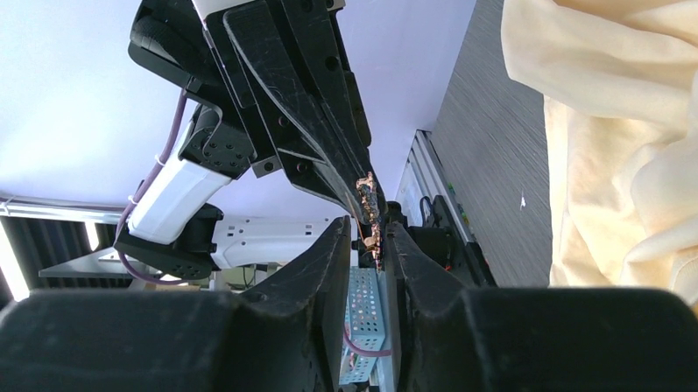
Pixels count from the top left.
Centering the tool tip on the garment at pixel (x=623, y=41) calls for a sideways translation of 6.2 in to the right.
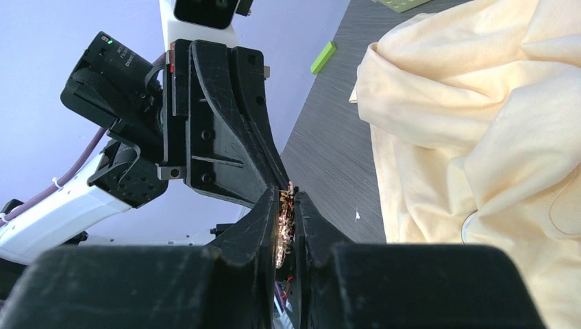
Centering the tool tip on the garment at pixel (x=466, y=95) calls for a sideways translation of 6.7 in to the right.
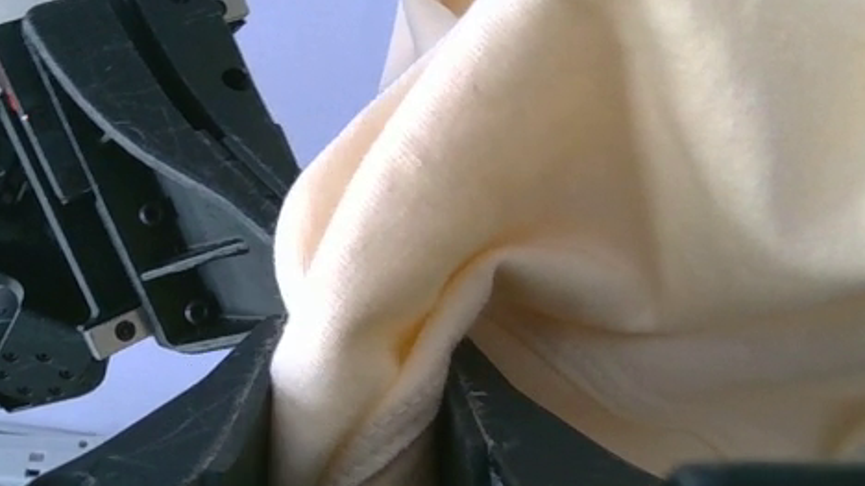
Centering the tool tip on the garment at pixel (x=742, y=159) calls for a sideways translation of 2.5 in to the right.
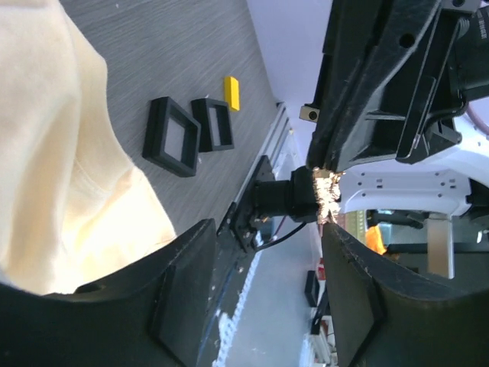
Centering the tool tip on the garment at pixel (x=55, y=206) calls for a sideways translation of 4.3 in to the left.
